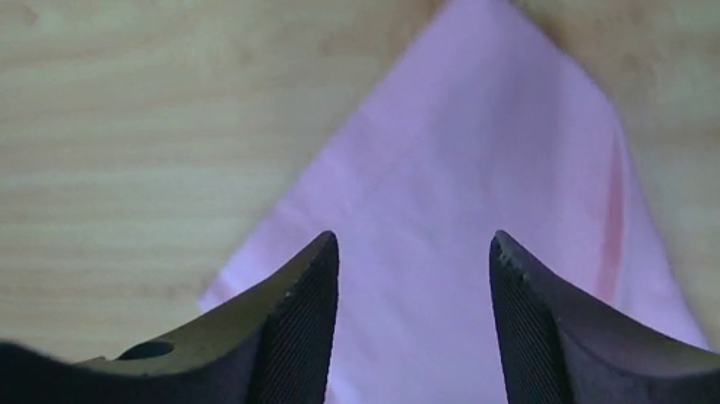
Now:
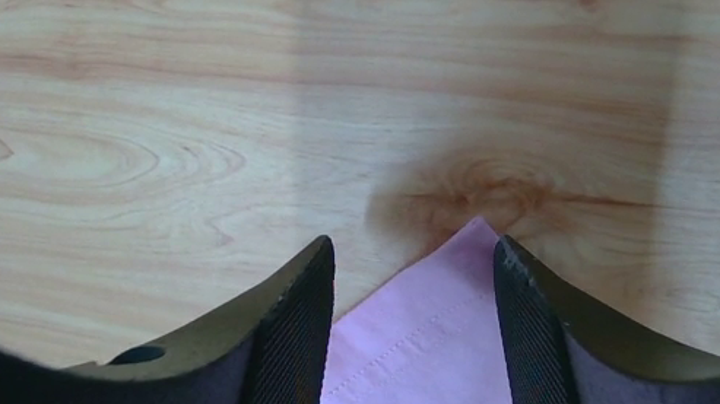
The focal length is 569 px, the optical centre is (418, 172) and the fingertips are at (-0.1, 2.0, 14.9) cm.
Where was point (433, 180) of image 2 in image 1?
out of view
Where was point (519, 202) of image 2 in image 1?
out of view
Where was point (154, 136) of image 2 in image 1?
out of view
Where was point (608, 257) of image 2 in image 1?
[583, 2]
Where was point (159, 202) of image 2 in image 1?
[186, 33]
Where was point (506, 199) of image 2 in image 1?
out of view
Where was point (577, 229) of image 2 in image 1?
out of view
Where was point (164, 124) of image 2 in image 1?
out of view
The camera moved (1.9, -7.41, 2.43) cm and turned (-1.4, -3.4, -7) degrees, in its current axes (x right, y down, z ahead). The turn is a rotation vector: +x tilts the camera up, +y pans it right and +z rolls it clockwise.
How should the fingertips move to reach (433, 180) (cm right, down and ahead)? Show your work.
In image 1: out of view, so can't triangulate
Depth ≈ 15.4 cm
Right of the camera = (x - centre x) · depth / focal length = (433 - 418) · 15.4 / 569 = 0.4 cm
Down from the camera = (y - centre y) · depth / focal length = (180 - 172) · 15.4 / 569 = 0.2 cm
Offset = (right, down, depth) - fingertips = (0.4, 0.2, 15.4) - (-0.1, 2.0, 14.9) = (0.5, -1.8, 0.5) cm
Between the fingers? no
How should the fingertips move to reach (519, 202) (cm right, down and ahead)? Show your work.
In image 1: out of view, so can't triangulate
Depth ≈ 14.9 cm
Right of the camera = (x - centre x) · depth / focal length = (519 - 418) · 14.9 / 569 = 2.6 cm
Down from the camera = (y - centre y) · depth / focal length = (202 - 172) · 14.9 / 569 = 0.8 cm
Offset = (right, down, depth) - fingertips = (2.6, 0.8, 14.9) - (-0.1, 2.0, 14.9) = (2.7, -1.2, 0.0) cm
Between the fingers? maybe
